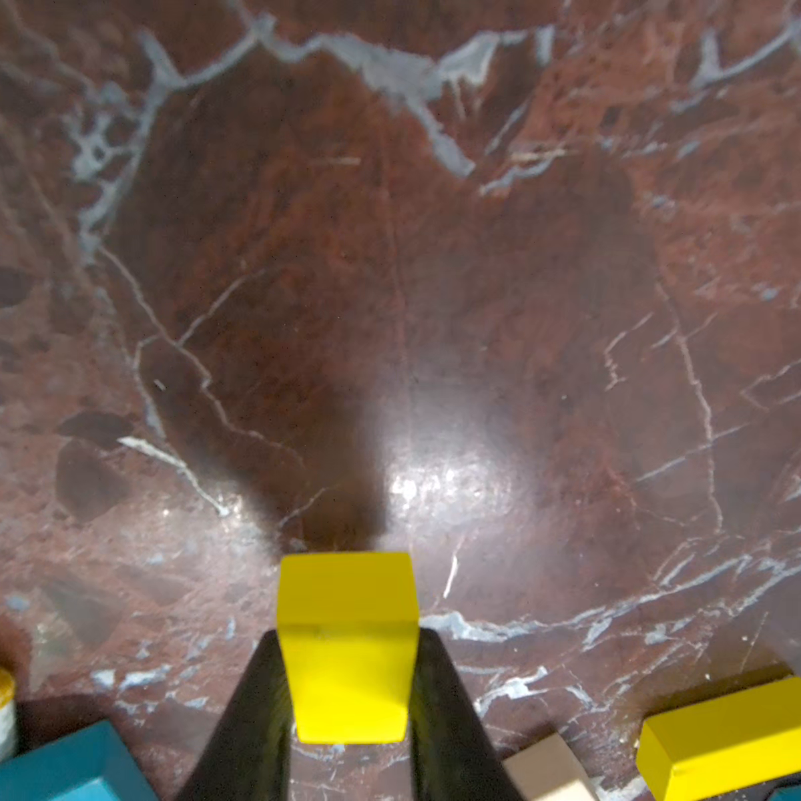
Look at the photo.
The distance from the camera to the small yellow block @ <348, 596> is 8.2 cm.
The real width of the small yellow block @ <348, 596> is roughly 2.5 cm.
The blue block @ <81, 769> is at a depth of 11.3 cm.
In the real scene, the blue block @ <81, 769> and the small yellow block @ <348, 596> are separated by 9.2 cm, point to point.
